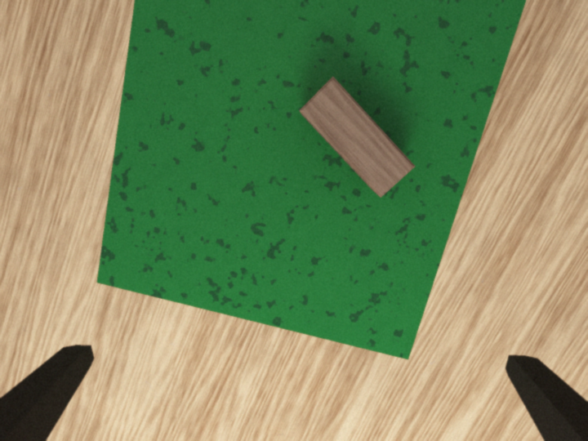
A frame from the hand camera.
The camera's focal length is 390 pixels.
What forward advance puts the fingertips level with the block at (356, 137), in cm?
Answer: about 15.7 cm
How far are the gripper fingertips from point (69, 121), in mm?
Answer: about 269 mm
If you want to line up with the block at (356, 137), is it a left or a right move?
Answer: right
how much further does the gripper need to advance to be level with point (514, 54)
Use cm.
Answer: about 20.3 cm
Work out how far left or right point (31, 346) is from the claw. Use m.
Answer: 0.222 m to the left
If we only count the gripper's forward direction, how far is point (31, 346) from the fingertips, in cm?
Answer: about 17.5 cm
